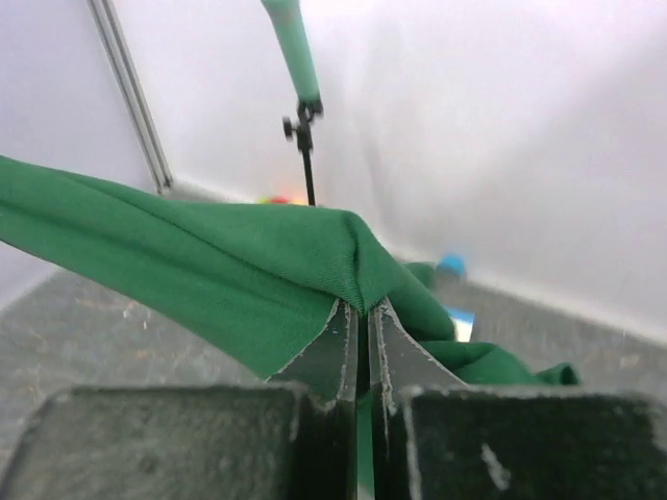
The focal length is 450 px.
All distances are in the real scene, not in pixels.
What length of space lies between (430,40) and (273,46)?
26.9 centimetres

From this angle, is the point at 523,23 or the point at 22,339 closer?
the point at 523,23

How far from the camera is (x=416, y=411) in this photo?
0.033 metres

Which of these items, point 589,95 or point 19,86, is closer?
point 589,95

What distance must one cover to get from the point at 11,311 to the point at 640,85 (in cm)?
100.1

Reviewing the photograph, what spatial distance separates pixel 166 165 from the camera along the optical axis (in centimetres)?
107.4

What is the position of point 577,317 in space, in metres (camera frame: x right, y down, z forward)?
(0.410, 0.113, 0.721)

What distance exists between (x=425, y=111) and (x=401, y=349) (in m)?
0.639

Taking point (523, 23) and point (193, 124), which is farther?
point (193, 124)

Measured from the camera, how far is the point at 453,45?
59.9 centimetres

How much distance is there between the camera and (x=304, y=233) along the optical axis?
0.492ft

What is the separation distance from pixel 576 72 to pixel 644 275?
33.3 cm

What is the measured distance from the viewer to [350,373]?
0.274 feet

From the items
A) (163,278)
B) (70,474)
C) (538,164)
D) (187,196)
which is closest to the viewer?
(70,474)

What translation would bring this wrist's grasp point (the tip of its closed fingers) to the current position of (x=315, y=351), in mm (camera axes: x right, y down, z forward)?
(-15, 4, -54)

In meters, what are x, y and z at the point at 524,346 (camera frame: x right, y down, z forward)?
(0.302, 0.152, 0.686)

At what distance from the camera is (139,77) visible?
942 mm

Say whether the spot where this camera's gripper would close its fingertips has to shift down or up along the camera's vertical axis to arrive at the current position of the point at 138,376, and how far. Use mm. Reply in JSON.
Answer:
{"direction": "down", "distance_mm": 171}

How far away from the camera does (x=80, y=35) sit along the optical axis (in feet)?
2.774

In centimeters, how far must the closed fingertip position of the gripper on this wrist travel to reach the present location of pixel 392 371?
6.7

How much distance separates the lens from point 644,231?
611 mm

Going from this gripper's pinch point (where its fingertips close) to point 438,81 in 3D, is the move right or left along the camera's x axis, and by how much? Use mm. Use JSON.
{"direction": "right", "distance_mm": 141}

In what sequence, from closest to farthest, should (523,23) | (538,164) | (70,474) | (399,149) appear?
1. (70,474)
2. (523,23)
3. (538,164)
4. (399,149)

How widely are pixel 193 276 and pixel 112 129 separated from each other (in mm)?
909

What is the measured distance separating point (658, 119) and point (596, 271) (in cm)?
25.6

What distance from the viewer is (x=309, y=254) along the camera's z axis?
0.477 feet

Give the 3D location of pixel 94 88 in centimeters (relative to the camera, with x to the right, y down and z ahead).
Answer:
(-45.5, -31.0, 89.8)
